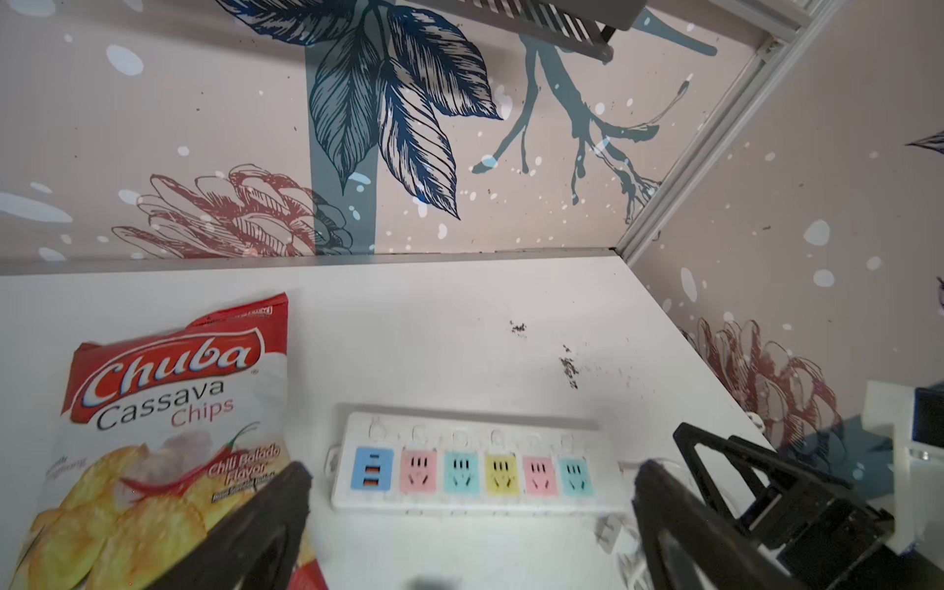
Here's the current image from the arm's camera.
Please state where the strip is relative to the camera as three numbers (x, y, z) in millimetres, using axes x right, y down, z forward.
(1, 168, 326)
